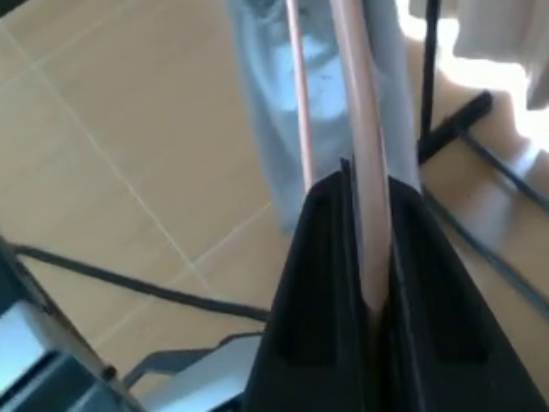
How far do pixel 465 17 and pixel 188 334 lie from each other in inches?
32.03

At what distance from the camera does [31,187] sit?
4.516 ft

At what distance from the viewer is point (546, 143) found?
108.9 centimetres

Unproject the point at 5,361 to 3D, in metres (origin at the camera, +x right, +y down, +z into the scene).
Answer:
(-0.188, 0.110, 0.400)

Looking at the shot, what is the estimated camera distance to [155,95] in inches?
54.82

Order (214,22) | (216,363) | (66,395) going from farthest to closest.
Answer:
(214,22) > (216,363) > (66,395)

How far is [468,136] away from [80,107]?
950 millimetres

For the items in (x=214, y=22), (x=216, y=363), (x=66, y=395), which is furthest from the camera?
(x=214, y=22)

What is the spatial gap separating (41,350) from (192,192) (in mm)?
866

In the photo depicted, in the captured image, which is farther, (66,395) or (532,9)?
(532,9)

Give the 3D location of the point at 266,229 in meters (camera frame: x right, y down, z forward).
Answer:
(-0.015, 0.051, 1.176)

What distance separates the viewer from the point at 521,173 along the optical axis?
3.522 ft

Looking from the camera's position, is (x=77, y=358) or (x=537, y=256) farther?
(x=537, y=256)

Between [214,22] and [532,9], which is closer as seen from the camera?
[532,9]

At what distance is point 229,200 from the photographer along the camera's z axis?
1223mm

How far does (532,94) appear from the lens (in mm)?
1053

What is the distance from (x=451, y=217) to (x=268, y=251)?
37.8 centimetres

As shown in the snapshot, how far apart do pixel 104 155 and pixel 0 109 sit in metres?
0.36

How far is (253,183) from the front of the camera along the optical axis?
1228mm

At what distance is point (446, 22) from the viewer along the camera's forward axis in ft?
3.49

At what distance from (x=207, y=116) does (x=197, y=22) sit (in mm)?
287

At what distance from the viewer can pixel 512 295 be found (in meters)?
0.99

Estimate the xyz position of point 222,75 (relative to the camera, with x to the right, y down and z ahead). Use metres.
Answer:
(-0.124, -0.315, 1.361)
